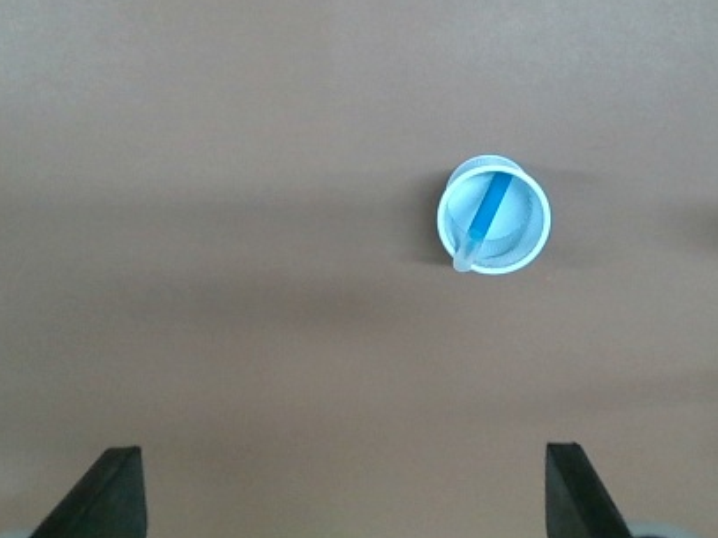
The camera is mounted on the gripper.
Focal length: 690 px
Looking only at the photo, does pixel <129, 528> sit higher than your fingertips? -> no
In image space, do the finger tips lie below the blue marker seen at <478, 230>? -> yes
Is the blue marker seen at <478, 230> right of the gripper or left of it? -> right
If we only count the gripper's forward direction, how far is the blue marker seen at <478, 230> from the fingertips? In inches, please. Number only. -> 16.8
